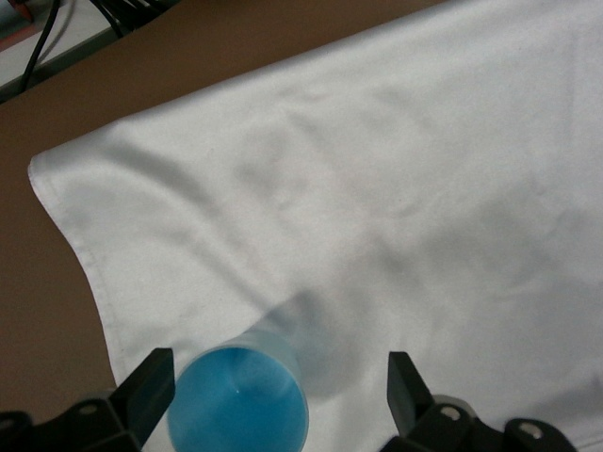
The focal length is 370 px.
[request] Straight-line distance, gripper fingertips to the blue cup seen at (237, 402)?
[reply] About 4.8 in straight-line.
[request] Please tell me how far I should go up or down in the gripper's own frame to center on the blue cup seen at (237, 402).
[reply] The gripper should go 2.8 in down.
